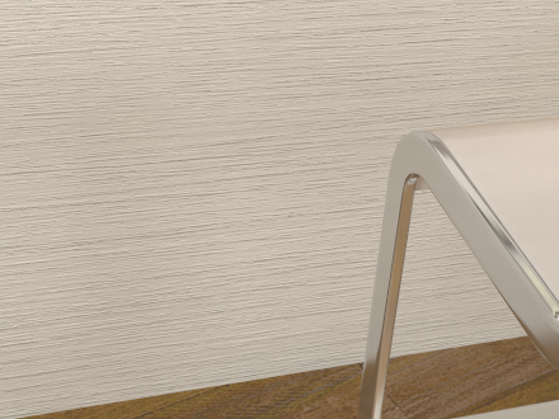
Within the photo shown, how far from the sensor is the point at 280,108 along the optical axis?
5.02 feet

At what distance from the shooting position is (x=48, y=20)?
137 centimetres

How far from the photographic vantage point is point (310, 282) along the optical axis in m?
1.72

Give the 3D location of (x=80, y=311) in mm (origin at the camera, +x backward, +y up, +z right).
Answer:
(-1629, -148, -286)

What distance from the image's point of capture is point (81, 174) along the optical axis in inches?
59.1

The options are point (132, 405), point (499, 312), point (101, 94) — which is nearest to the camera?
point (101, 94)

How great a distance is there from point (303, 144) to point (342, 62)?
0.13 m

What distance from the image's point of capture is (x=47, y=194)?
59.2 inches

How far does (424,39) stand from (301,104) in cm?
19

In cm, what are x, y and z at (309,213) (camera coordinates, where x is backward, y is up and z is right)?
(-165, -1, 4)

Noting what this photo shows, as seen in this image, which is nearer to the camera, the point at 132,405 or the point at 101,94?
the point at 101,94

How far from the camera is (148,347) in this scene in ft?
5.59

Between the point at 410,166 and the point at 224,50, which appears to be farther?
the point at 224,50

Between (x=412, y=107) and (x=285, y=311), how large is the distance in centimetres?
38

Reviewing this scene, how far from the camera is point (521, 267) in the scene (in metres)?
0.85

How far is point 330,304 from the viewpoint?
1.76 m

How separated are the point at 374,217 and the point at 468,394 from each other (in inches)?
13.8

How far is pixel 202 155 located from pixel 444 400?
1.91 ft

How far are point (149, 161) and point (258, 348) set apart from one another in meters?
0.40

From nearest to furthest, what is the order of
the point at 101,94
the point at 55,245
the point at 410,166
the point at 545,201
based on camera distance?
1. the point at 545,201
2. the point at 410,166
3. the point at 101,94
4. the point at 55,245

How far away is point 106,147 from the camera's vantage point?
4.89ft

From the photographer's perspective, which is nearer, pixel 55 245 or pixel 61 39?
pixel 61 39

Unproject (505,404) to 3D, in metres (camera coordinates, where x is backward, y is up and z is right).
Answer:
(-1.78, -0.31, 0.36)
